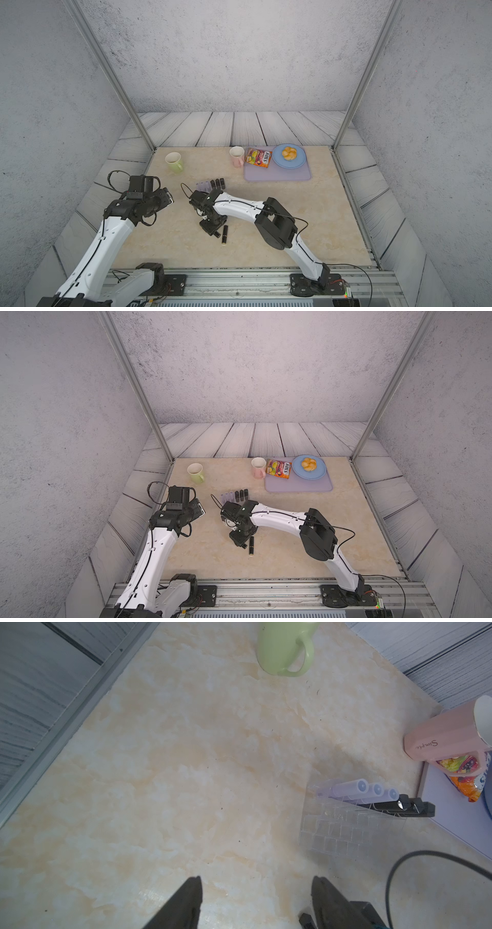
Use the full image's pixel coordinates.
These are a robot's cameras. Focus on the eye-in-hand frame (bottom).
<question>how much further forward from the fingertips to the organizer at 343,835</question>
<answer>around 16.9 cm</answer>
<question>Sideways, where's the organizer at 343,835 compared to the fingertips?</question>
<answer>16.0 cm to the right</answer>
